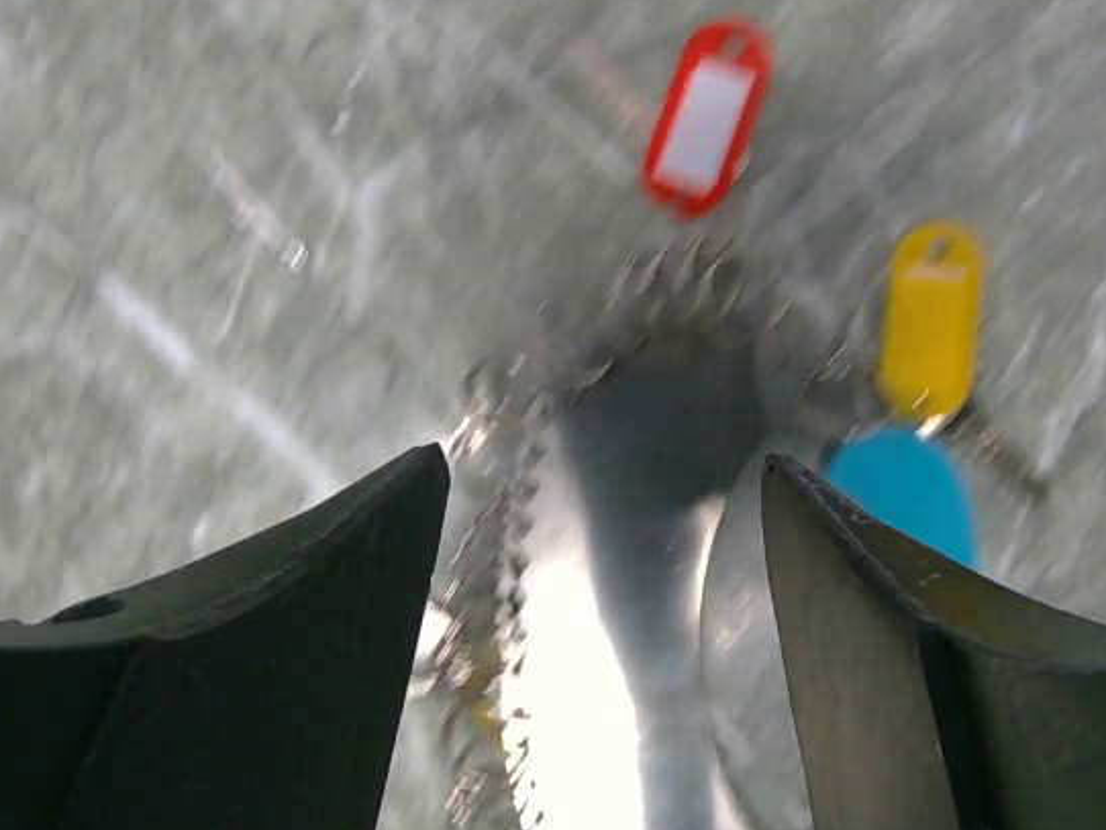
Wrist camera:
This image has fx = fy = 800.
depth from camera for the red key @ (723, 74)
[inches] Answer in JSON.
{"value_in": 7.6}
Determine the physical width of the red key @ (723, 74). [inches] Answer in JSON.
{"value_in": 0.9}
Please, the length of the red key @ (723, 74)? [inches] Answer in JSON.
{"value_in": 1.9}
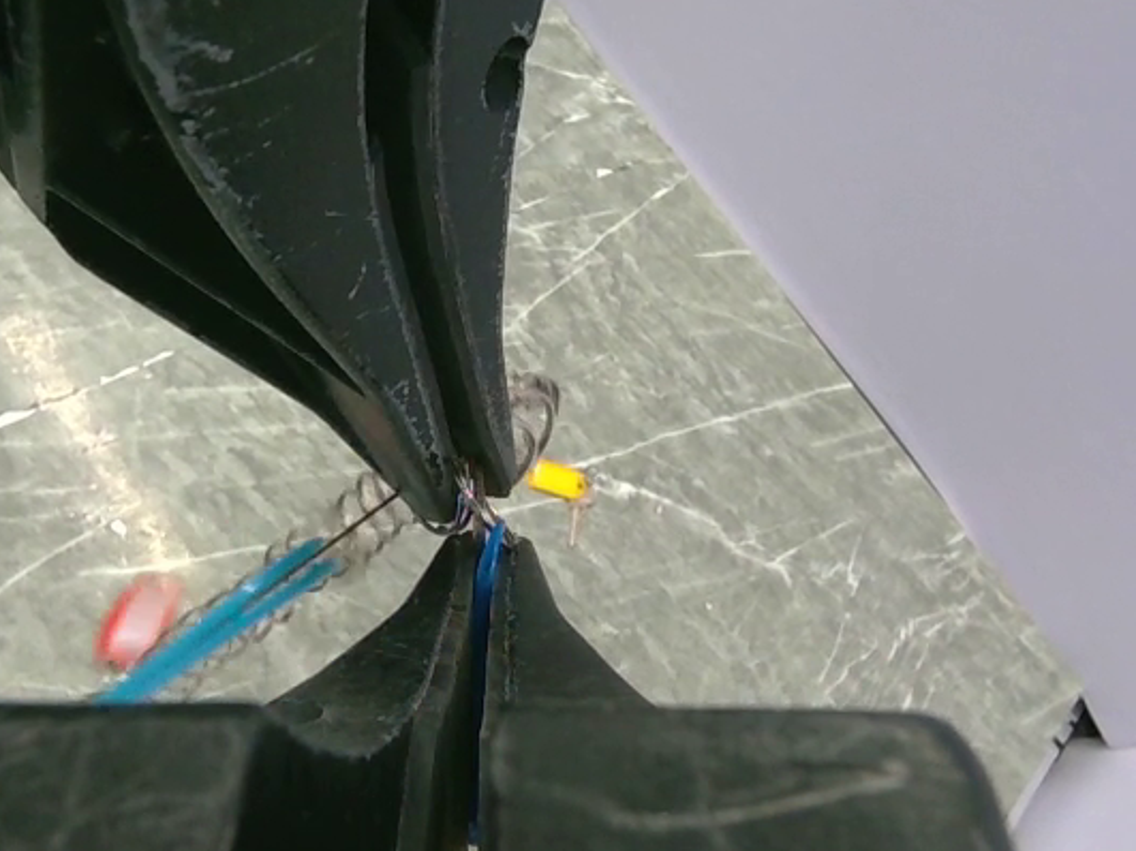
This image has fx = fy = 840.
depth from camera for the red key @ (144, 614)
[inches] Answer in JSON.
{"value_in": 18.1}
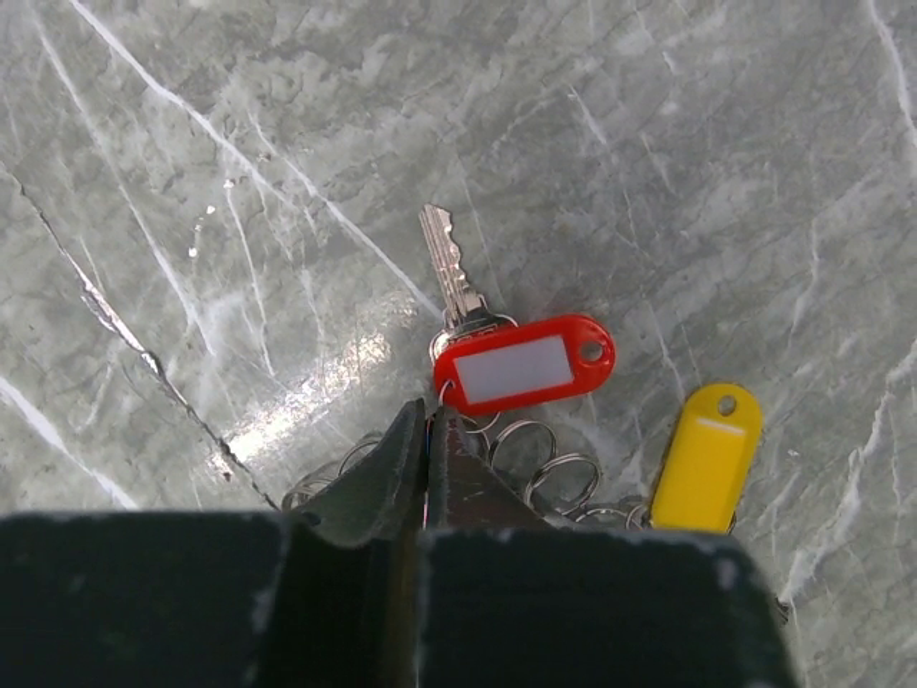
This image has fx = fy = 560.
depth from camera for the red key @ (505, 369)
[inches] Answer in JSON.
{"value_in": 5.8}
